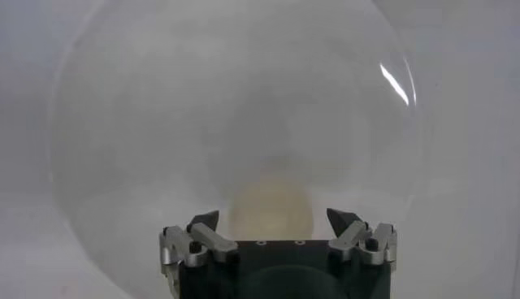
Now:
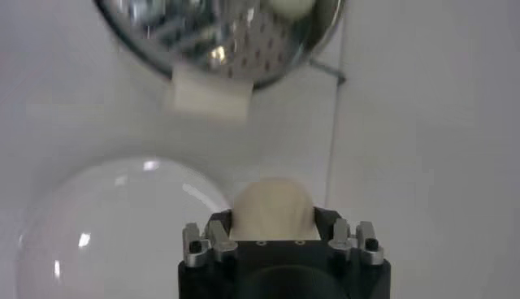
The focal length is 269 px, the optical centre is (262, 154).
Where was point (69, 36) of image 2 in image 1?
out of view
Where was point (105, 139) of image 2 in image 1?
out of view
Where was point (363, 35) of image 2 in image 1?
out of view
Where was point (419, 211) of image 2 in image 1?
out of view
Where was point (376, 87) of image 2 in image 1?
out of view
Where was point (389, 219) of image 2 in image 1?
out of view
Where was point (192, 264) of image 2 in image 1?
on the gripper
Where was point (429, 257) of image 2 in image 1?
out of view
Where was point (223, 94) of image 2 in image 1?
out of view
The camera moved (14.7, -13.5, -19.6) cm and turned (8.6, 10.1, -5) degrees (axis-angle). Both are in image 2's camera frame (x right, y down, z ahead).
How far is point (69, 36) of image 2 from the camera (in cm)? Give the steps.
In image 1: out of view, so can't triangulate
Depth ≈ 39.7 cm
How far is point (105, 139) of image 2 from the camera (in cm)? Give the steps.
In image 1: out of view, so can't triangulate
Depth ≈ 41.4 cm
